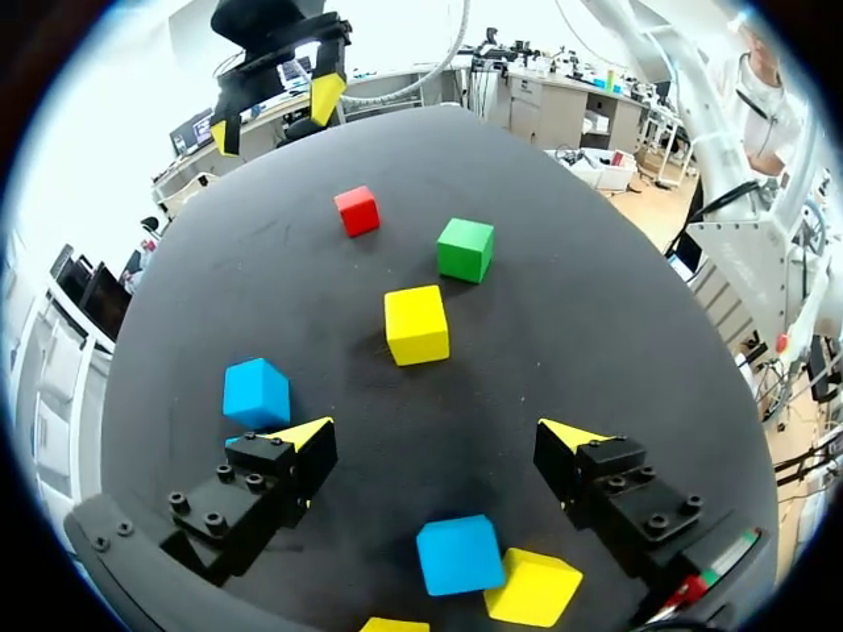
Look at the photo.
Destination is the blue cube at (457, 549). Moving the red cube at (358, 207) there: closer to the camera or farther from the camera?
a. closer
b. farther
a.
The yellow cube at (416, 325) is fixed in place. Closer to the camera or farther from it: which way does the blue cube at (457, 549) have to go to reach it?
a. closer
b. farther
b.
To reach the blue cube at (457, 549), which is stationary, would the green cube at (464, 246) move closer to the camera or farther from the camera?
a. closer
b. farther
a.
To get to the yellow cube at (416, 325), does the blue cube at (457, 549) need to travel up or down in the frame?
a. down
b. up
b.
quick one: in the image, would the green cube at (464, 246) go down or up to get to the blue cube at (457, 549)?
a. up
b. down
b.
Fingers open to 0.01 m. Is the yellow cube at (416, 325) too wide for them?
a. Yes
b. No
a.
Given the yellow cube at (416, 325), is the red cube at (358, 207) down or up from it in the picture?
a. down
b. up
b.
